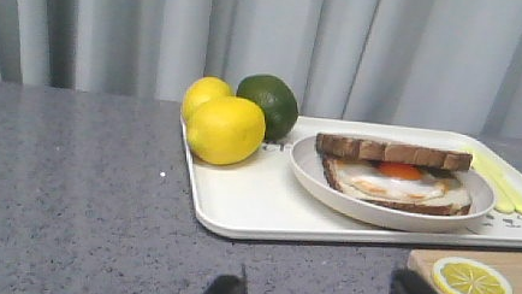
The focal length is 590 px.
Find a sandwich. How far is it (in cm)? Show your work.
Pixel: (395, 175)
Edge pixels: (322, 165), (463, 186)
Size in the image = sqrt((463 - 322)^2 + (186 - 165)^2) = 143 px
Real size ≈ 13.9 cm
Distance from the camera = focal length * real size / size in the image = 590 * 13.9 / 143 = 57.3 cm
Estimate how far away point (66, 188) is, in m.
0.48
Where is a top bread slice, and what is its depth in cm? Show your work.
Pixel: (339, 145)
Edge pixels: (315, 142), (469, 163)
Size in the image = sqrt((469 - 315)^2 + (163 - 142)^2) = 155 px
Real size ≈ 14.6 cm
Distance from the camera = focal length * real size / size in the image = 590 * 14.6 / 155 = 55.6 cm
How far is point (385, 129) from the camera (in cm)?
73.9
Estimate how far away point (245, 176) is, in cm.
55.5
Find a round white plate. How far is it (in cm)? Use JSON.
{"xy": [480, 192], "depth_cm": 56.1}
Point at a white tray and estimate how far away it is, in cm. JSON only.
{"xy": [248, 199], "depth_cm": 51.3}
